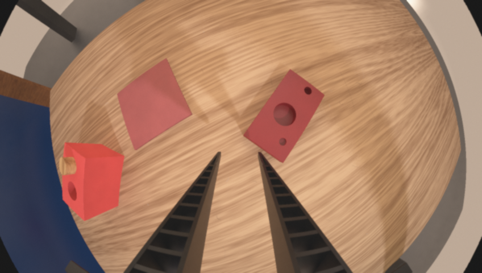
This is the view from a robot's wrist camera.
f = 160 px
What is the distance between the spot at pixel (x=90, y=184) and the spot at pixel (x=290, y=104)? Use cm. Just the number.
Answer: 23.6
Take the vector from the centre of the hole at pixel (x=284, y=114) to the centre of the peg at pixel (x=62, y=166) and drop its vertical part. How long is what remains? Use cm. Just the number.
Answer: 23.6
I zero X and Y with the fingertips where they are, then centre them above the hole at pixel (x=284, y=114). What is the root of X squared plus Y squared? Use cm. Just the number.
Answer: 6.1
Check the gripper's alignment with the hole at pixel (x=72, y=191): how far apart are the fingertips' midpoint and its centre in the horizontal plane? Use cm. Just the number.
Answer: 19.7
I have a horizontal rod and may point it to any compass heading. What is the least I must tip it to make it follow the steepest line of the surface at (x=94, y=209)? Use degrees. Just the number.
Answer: 90
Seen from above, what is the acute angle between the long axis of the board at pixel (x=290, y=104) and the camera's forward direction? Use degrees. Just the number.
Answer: 37
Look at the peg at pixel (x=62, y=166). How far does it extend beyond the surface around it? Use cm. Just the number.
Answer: 1.5
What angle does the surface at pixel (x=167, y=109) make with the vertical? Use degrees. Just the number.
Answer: 90
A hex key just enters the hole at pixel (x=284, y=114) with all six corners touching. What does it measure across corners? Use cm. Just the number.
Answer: 2.5
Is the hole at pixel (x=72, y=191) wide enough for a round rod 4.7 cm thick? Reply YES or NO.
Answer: NO
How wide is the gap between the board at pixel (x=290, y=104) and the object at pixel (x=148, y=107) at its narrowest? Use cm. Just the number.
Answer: 6.3
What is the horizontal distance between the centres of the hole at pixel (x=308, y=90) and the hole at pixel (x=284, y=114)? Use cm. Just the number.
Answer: 4.0
